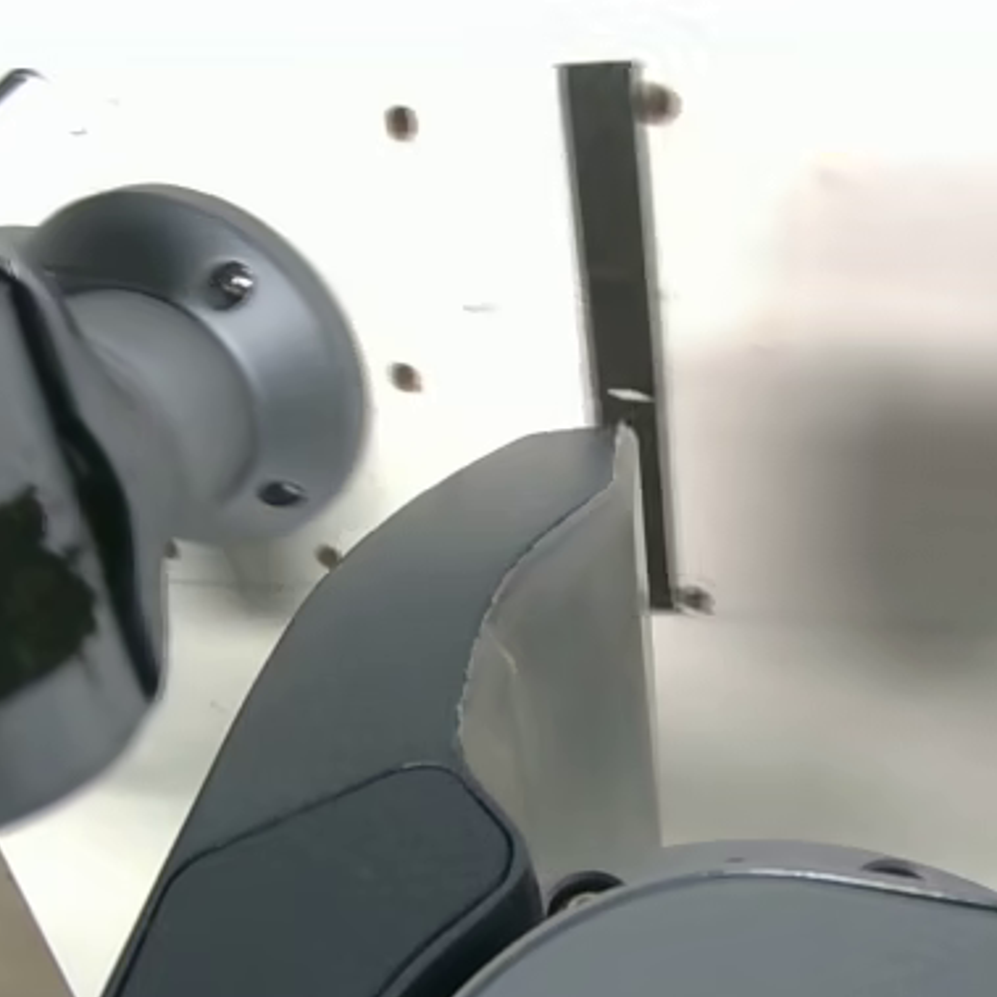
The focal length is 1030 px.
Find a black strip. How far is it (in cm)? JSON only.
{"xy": [598, 90], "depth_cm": 23.7}
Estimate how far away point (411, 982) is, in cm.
6.2
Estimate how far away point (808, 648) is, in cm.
30.1
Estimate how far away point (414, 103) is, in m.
0.247
